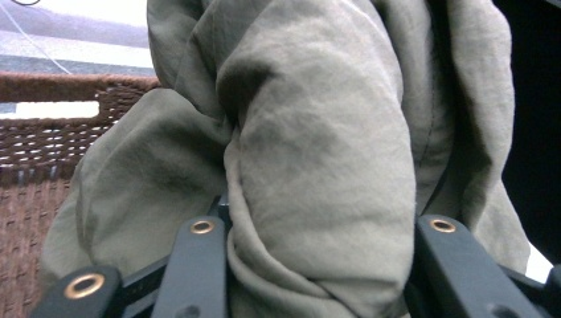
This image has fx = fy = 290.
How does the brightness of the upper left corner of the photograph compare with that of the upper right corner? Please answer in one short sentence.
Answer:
The upper left corner is considerably brighter than the upper right corner.
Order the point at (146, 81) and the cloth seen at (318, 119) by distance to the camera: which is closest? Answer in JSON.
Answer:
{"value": "cloth seen at (318, 119)"}
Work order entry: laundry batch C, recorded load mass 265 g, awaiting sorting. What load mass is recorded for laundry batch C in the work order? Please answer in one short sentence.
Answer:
The recorded load mass is 265 g.
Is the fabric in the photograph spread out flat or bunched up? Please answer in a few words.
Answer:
Bunched up, with loose folds
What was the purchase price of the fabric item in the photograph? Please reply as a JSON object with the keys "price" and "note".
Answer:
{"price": null, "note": "The purchase price cannot be determined from the photograph."}
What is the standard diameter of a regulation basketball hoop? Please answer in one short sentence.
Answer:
A regulation basketball hoop has an inner diameter of 18 inches, or about 45.7 centimetres.
